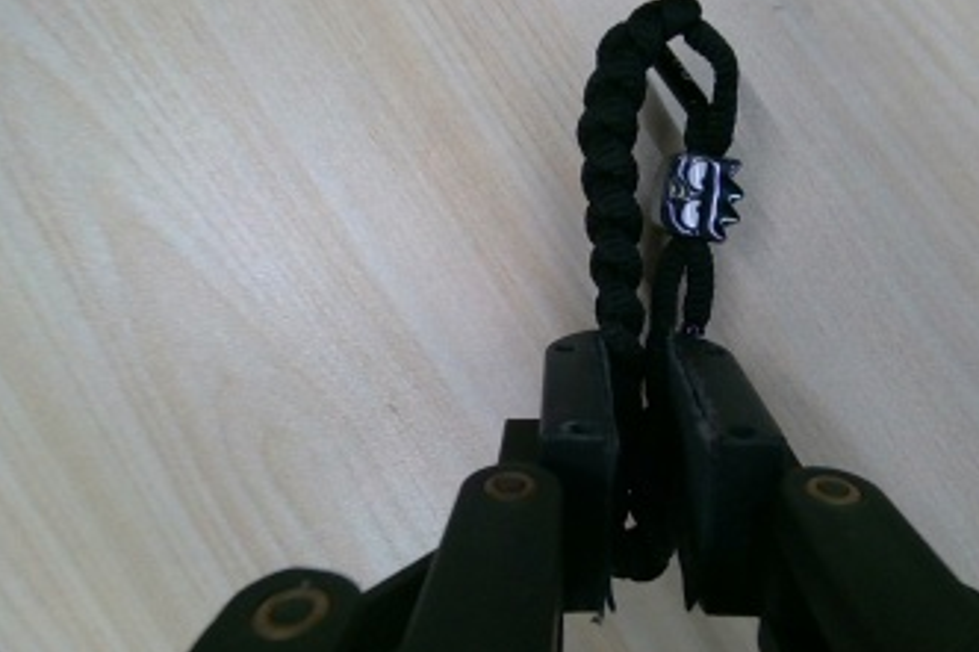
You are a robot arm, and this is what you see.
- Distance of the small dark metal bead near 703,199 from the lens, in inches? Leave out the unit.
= 3.5
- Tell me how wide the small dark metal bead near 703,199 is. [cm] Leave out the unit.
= 1.0
